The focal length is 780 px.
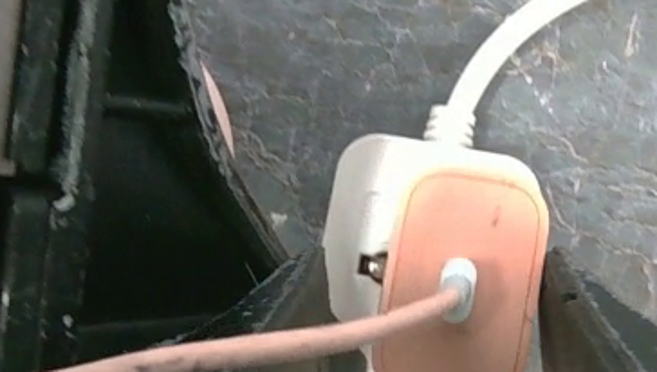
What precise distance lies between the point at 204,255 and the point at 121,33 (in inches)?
1.66

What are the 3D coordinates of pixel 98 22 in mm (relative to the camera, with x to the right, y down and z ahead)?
(-30, -22, 107)

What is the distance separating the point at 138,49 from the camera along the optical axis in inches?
4.76

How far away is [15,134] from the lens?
0.10 m

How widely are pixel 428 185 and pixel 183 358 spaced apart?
77mm

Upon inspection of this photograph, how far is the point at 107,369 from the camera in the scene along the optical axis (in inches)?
3.61

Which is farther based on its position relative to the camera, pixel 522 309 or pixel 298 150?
pixel 298 150

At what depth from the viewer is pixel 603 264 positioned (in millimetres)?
203

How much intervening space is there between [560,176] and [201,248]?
0.11m

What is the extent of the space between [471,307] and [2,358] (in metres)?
0.09

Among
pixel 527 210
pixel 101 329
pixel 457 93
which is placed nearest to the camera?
pixel 101 329

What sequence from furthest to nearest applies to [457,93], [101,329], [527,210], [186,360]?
[457,93], [527,210], [101,329], [186,360]

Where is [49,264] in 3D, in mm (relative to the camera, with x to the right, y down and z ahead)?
(-36, 10, 107)

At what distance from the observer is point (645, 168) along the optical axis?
0.669ft

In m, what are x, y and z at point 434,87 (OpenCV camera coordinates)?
(0.030, -0.027, 0.214)

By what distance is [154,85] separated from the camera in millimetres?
123

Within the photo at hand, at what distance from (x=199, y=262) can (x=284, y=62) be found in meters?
0.09

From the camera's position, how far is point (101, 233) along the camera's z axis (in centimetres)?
12.7

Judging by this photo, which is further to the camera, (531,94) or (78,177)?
(531,94)

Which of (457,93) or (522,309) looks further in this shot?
(457,93)

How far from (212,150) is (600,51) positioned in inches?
4.96

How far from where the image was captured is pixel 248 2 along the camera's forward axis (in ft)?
0.73

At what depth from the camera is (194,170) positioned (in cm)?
13.5
